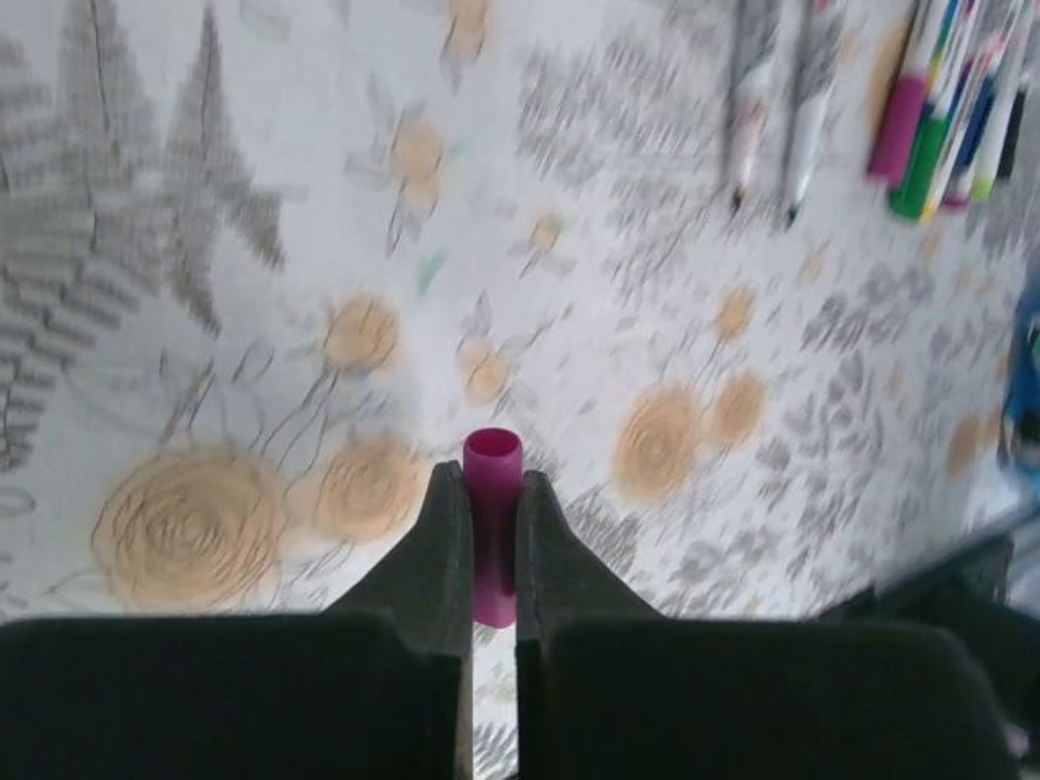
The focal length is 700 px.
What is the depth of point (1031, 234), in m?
0.378
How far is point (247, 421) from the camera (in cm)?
15.4
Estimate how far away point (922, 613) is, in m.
0.388
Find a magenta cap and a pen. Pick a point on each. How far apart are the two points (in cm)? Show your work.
Magenta cap: at (493, 450), depth ≈ 12.5 cm
Pen: at (810, 112), depth ≈ 23.1 cm
Offset across the image ≈ 14.6 cm
Depth offset = 23.1 − 12.5 = 10.6 cm
Total distance = √(offset across the image² + depth offset²) = √(14.6² + 10.6²) = 18.0 cm
